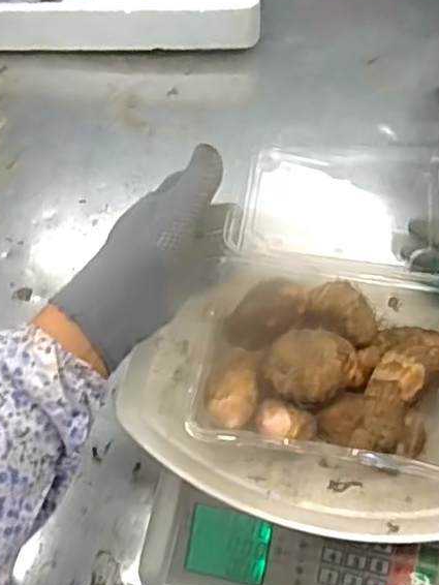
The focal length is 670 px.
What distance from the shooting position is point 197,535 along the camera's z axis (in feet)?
1.657

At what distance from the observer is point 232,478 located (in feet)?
1.507

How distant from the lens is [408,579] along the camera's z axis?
0.490 metres

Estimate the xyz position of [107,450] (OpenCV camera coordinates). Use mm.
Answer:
(-95, 133, 585)

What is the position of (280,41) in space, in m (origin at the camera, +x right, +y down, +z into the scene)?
(0.075, -0.311, 0.816)

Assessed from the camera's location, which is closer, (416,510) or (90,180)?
(416,510)

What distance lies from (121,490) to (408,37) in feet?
2.024

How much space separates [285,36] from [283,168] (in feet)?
1.170

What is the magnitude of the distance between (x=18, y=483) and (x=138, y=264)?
0.434 ft

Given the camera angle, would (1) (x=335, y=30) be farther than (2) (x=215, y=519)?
Yes

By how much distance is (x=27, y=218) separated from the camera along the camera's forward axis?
684 millimetres

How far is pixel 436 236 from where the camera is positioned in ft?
1.617

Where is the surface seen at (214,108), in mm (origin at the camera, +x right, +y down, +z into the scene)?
(-6, -213, 765)

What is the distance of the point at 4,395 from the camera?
0.355 metres

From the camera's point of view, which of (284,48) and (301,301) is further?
(284,48)

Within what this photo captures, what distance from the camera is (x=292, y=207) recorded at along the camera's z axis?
0.529m

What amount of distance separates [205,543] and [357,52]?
58.6cm

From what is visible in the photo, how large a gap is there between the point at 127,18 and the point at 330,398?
0.524 m

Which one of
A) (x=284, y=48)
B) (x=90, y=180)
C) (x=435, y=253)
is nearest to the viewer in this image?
(x=435, y=253)

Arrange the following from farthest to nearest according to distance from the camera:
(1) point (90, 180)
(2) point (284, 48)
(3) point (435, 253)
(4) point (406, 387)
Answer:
1. (2) point (284, 48)
2. (1) point (90, 180)
3. (3) point (435, 253)
4. (4) point (406, 387)

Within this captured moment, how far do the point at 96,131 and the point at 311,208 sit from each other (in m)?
0.320

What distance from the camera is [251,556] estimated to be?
0.502 metres

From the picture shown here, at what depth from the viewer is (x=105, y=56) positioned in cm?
81.2
